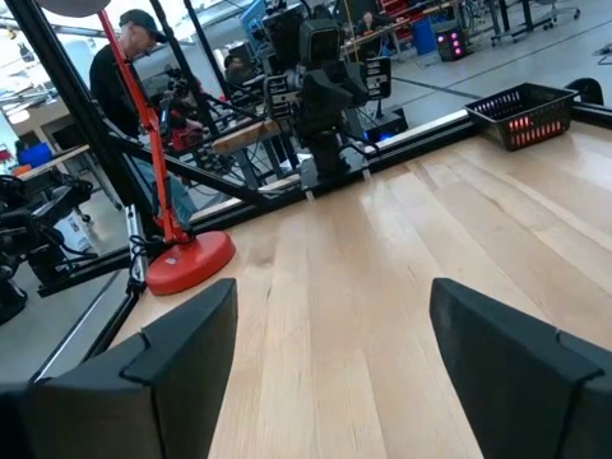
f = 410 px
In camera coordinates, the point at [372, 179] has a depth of 72.4 centimeters.
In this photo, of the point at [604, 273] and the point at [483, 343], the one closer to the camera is the point at [483, 343].
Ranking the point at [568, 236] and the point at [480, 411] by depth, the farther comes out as the point at [568, 236].
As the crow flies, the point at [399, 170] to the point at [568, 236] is 35.6 centimeters.
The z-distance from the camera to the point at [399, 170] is 71.3 centimeters.
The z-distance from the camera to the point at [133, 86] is 68.8 centimeters.
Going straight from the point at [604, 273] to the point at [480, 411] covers 31.0 centimeters.
